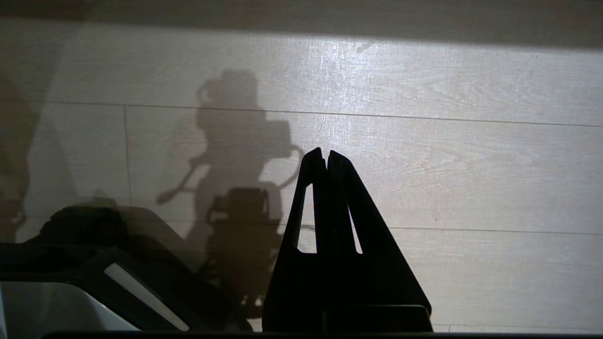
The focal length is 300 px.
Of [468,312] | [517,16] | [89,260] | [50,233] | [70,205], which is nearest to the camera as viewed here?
[89,260]

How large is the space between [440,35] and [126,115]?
1.708 ft

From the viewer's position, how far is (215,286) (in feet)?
1.83

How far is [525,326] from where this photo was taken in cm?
58.8

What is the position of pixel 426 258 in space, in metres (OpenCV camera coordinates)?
(0.229, 0.160, 0.551)

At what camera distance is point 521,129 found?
506 mm

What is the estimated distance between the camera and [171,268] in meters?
0.55

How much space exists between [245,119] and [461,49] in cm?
36.5

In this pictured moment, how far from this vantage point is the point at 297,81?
48.6 centimetres

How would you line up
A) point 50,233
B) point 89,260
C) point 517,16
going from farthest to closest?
point 517,16, point 50,233, point 89,260

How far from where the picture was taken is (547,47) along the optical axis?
48.0 cm

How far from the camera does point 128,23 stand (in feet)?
1.53

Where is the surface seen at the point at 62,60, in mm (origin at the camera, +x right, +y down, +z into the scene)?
(-376, -174, 474)

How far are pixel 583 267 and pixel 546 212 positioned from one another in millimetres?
142

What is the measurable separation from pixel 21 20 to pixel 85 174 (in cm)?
24.9

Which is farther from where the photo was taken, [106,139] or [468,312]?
[468,312]

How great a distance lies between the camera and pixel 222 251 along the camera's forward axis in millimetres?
543

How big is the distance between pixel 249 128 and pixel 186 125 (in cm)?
10.3

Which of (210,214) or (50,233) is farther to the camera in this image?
(210,214)

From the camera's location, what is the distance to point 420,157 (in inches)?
20.14

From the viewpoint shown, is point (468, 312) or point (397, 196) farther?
point (468, 312)

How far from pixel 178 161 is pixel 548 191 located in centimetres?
64.7

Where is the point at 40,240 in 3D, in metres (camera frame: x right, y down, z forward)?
(-0.348, 0.094, 0.403)
